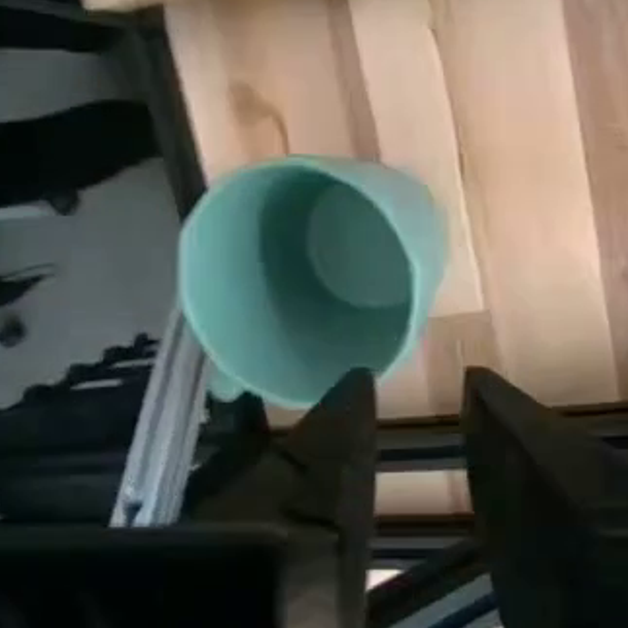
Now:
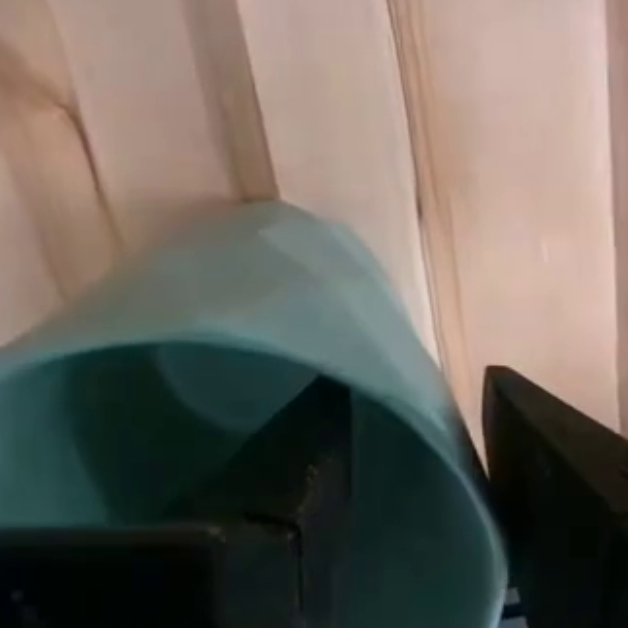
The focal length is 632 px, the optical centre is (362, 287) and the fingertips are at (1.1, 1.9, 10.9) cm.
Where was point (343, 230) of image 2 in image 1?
[415, 181]
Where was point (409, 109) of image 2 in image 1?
[453, 112]
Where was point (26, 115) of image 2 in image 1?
[256, 121]
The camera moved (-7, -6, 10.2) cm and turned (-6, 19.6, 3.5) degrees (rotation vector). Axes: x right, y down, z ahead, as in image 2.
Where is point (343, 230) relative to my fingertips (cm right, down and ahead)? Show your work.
Same point in image 1: (415, 181)
Lens distortion: small
With the camera's turn undone = (415, 181) rotated by (6, -19.6, -3.5) degrees = (184, 110)
Disparity in x = 184 - 343 = -159 px
Pixels from centre = 184 - 362 = -178 px
Depth = (focal length × move right - pixels from centre × move ahead) / disparity = (632 × (-7) - (-178) × 10.2) / (-159) = (-4424 - (-1815.6)) / (-159) = -2608.4 / (-159) = 16.4 cm
Right of the camera = (x - centre x) × depth / focal length = (343 - 362) × 16.4 / 632 = -0.5 cm
Down from the camera = (y - centre y) × depth / focal length = (230 - 287) × 16.4 / 632 = -1.5 cm
From the fingertips = (right, down, depth) - fingertips = (-0.5, -1.5, 16.4) - (1.1, 1.9, 10.9) = (-1.6, -3.4, 5.5) cm
If I closed now, would that point be between the fingertips? no
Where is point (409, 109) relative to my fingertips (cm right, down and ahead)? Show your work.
Same point in image 1: (453, 112)
Lens distortion: small
With the camera's turn undone = (453, 112) rotated by (6, -19.6, -3.5) degrees = (220, 36)
Disparity in x = 220 - 409 = -189 px
Pixels from centre = 220 - 362 = -142 px
Depth = (focal length × move right - pixels from centre × move ahead) / disparity = (632 × (-7) - (-142) × 10.2) / (-189) = (-4424 - (-1448.4)) / (-189) = -2975.6 / (-189) = 15.7 cm
Right of the camera = (x - centre x) × depth / focal length = (409 - 362) × 15.7 / 632 = 1.2 cm
Down from the camera = (y - centre y) × depth / focal length = (109 - 287) × 15.7 / 632 = -4.4 cm
From the fingertips = (right, down, depth) - fingertips = (1.2, -4.4, 15.7) - (1.1, 1.9, 10.9) = (0.1, -6.3, 4.8) cm
If I closed now, would that point be between the fingertips? no
